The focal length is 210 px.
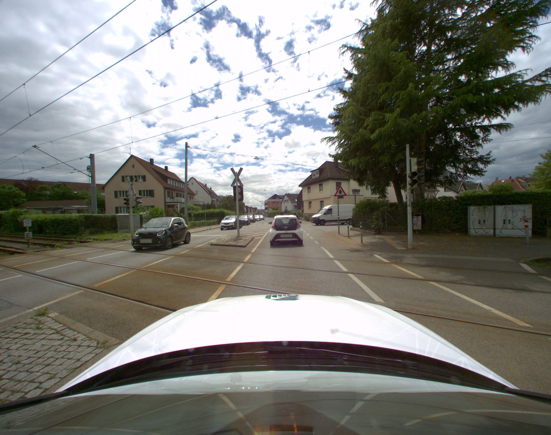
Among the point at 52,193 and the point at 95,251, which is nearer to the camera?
the point at 95,251

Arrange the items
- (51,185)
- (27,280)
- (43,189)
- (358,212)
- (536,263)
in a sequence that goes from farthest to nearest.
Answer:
1. (51,185)
2. (43,189)
3. (358,212)
4. (536,263)
5. (27,280)

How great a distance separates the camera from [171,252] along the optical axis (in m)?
8.90

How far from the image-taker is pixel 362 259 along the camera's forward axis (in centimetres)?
685

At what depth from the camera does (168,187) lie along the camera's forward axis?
128 feet

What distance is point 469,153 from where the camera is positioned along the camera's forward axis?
11132mm

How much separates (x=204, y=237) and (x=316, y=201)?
25748 millimetres

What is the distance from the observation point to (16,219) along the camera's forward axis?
23300mm

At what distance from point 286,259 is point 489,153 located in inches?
444

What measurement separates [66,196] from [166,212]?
99.2 ft

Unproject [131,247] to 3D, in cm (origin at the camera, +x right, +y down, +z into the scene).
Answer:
(-768, 160, 1069)

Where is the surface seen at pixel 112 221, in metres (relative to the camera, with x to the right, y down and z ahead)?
(-13.86, 0.38, 17.13)

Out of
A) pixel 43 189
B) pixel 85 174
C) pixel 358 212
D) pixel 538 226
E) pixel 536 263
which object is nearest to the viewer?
pixel 536 263

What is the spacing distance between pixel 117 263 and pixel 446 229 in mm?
14448

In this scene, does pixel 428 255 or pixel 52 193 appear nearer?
pixel 428 255

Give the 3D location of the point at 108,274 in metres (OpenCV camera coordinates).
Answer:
(-4.67, 1.58, 5.66)

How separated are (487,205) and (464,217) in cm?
96

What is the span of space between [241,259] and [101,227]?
16.9 metres

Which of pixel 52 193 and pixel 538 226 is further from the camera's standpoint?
pixel 52 193

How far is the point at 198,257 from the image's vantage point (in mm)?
7939

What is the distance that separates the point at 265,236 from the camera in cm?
1379

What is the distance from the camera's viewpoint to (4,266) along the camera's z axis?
705 cm

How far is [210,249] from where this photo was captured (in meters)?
9.45
